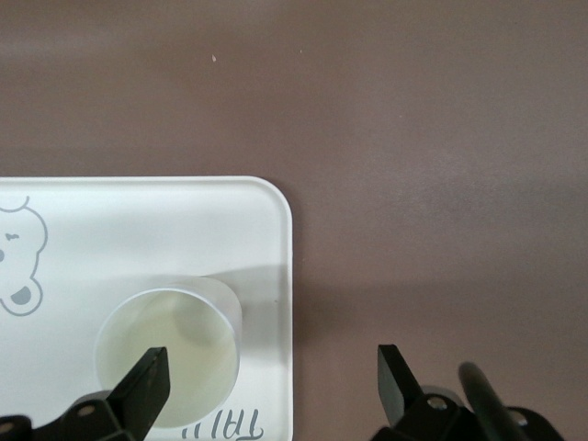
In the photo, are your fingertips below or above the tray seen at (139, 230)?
below
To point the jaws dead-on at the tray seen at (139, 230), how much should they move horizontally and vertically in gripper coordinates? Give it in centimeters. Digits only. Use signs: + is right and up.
-11, 4
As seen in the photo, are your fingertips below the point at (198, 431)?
no
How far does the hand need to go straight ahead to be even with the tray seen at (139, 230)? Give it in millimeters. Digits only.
111
